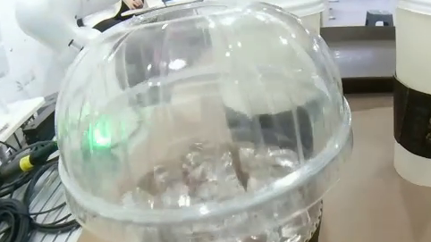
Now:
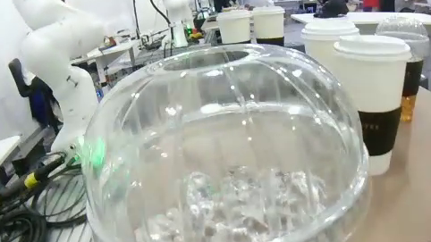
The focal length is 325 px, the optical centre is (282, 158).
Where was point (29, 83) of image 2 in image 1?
hidden
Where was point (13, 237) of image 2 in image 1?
out of view
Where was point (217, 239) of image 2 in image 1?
moved
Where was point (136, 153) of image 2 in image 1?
moved
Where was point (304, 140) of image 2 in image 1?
moved
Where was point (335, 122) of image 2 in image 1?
moved
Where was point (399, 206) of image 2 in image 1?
out of view
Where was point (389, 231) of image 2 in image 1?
out of view
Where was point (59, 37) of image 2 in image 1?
out of view
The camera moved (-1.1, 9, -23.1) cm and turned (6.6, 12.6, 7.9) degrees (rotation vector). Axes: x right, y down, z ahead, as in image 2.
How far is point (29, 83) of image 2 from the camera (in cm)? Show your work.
Same point in image 1: hidden, so can't triangulate
Depth by eye: about 223.9 cm
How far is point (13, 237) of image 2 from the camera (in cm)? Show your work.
Same point in image 1: out of view, so can't triangulate
Depth by eye: about 50.5 cm
